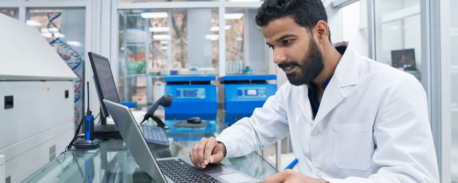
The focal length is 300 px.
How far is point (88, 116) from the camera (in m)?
1.282
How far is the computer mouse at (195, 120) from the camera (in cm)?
210.4
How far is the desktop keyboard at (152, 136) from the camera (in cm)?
146.8
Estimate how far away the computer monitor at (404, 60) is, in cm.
305.3
